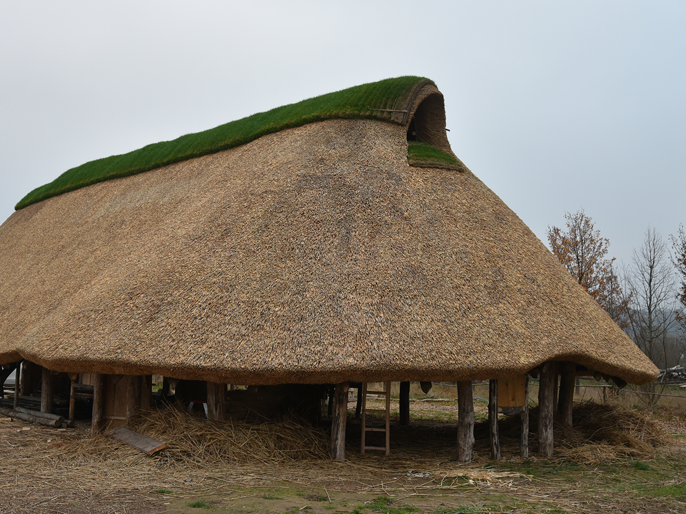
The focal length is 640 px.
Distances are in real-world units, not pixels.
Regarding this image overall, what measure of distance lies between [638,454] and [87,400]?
47.9 feet

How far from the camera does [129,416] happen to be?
12.3 meters

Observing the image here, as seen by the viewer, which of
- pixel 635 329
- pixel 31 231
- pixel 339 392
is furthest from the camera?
pixel 635 329

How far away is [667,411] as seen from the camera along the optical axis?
72.3 ft

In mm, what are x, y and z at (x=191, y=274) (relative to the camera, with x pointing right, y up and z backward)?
(-2751, -323, -11427)

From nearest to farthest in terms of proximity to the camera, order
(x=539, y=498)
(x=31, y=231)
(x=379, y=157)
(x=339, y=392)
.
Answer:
(x=539, y=498) → (x=339, y=392) → (x=379, y=157) → (x=31, y=231)

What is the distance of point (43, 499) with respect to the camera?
307 inches

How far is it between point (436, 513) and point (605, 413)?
7.52 m

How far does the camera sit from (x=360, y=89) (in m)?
16.2

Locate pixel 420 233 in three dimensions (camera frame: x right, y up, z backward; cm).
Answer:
(141, 44, -1179)

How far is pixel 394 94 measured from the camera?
51.7 ft

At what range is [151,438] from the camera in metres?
11.2

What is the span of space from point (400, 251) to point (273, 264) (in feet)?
7.37

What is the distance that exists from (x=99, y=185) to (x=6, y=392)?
8068mm

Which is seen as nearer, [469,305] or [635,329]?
[469,305]

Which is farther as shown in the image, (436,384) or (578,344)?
(436,384)

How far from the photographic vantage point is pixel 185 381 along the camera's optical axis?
13.5m

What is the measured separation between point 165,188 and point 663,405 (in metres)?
18.4

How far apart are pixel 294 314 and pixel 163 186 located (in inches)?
357

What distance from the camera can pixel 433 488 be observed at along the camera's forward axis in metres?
9.01

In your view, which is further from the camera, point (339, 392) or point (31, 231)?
point (31, 231)

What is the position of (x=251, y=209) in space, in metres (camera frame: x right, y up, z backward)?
(-1.87, 0.97, -12.83)

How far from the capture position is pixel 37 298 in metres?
15.0
